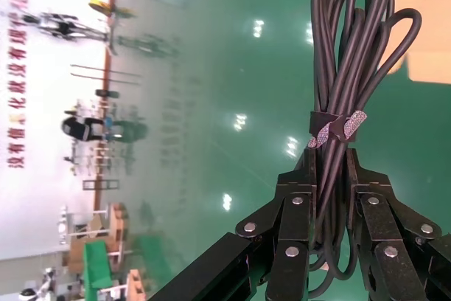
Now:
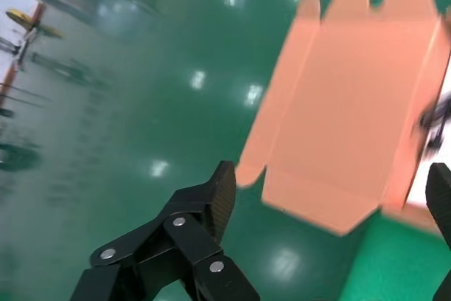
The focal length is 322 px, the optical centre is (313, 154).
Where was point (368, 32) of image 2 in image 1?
out of view
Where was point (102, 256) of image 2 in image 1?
on the gripper
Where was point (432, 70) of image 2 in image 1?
out of view
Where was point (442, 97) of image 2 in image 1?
out of view
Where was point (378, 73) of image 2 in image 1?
out of view
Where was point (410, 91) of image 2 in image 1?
out of view
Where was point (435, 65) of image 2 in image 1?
out of view
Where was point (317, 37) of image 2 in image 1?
out of view
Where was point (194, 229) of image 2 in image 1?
on the gripper
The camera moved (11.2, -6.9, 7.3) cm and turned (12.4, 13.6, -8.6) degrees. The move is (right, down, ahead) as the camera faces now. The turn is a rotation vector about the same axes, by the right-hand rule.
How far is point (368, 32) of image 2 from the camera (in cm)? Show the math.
Match in image 1: out of view, so can't triangulate
Depth ≈ 35.5 cm
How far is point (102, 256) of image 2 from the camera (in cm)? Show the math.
Match in image 1: it moves with the camera, so can't triangulate
Depth ≈ 9.4 cm
